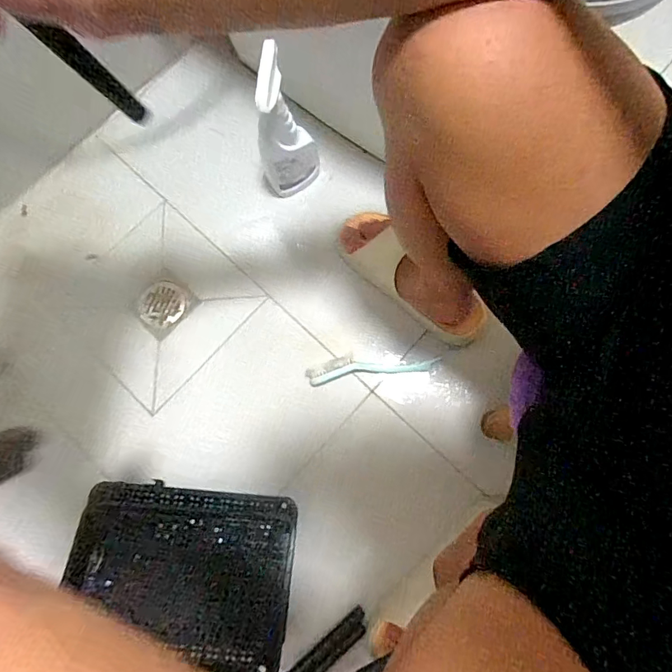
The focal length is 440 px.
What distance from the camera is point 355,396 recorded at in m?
0.751

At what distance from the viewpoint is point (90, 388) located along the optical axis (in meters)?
0.783

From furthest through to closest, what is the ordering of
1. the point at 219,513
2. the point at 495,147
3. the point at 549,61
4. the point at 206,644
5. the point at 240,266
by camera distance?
1. the point at 240,266
2. the point at 219,513
3. the point at 206,644
4. the point at 495,147
5. the point at 549,61

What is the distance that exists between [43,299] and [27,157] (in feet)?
0.862

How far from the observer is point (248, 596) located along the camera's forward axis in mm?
672

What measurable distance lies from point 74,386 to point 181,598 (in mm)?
388

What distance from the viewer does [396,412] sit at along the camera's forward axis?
2.435 ft

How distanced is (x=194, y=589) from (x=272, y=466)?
201 millimetres

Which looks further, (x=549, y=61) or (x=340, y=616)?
(x=340, y=616)

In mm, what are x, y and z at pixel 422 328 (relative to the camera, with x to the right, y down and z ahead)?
(152, -14, 763)

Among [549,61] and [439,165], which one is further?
[439,165]

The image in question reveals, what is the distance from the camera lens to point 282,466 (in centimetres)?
74.1

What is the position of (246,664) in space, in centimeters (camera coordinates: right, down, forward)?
(-12.2, 45.1, 62.4)

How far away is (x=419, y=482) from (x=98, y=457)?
1.707 ft

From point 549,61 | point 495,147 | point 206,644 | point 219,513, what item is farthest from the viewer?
point 219,513

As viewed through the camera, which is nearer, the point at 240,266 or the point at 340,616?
the point at 340,616

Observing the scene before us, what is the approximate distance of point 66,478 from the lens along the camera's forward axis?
27.76 inches

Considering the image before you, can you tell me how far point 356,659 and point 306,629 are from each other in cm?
9.5

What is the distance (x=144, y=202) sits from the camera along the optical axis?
85.4 centimetres

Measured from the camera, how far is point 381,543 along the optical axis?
69.6 centimetres

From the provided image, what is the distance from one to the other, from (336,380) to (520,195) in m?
0.492

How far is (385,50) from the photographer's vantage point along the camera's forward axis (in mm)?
280

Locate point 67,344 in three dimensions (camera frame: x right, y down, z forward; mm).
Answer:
(-468, 14, 799)
